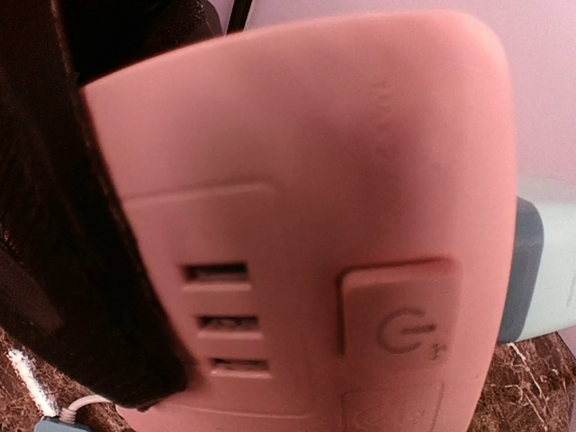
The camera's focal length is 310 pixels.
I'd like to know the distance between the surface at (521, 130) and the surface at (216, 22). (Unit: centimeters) 52.3 centimeters
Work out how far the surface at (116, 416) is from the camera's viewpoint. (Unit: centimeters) 19.9 centimeters
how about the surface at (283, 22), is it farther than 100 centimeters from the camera no
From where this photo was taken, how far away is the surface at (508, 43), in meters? 0.338 meters
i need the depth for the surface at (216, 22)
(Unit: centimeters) 9.0 centimeters
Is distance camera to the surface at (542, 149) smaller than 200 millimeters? no
